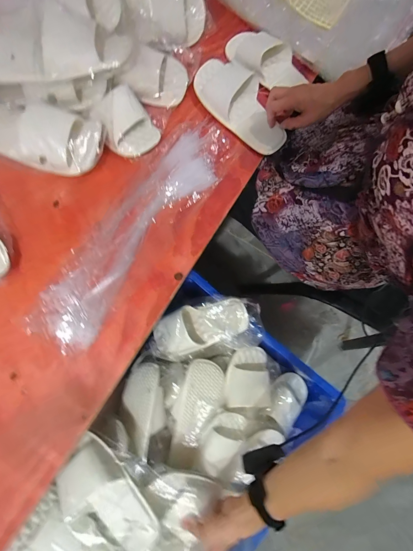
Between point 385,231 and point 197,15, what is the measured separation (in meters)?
0.610

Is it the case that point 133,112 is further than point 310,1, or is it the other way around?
point 310,1

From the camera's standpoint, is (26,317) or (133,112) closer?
(26,317)

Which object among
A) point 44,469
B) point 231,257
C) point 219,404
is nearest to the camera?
point 44,469

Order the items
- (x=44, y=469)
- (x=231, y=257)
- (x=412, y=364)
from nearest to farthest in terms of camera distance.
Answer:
1. (x=412, y=364)
2. (x=44, y=469)
3. (x=231, y=257)

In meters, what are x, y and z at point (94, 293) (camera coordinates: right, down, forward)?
(-0.195, 0.032, 0.457)

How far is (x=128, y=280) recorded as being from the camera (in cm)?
47.7

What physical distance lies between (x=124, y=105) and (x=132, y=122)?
0.030 m

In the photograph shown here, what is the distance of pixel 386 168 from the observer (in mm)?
256

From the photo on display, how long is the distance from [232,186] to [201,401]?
458 millimetres

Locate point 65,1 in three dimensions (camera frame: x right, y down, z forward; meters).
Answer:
(-0.265, -0.515, 0.493)

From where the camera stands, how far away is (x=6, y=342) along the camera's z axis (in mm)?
456

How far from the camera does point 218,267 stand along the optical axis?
1052 mm

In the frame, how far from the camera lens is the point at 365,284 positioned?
467mm

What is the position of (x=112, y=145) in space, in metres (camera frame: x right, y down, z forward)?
(-0.187, -0.258, 0.518)

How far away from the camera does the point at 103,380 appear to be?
1.474ft

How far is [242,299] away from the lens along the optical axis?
567 millimetres

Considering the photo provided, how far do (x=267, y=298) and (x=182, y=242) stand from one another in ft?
1.890

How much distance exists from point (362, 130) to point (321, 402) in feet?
1.994

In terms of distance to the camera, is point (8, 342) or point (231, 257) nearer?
point (8, 342)

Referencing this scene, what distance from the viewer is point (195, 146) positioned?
53.3cm

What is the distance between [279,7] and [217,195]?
1.463 ft

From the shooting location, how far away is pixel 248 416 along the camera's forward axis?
1.999ft
